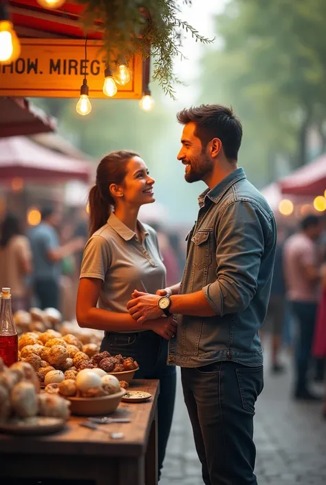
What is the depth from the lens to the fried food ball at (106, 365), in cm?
351.8
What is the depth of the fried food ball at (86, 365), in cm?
352.5
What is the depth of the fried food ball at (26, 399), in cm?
264.1
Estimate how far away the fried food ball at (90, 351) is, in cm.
428.1
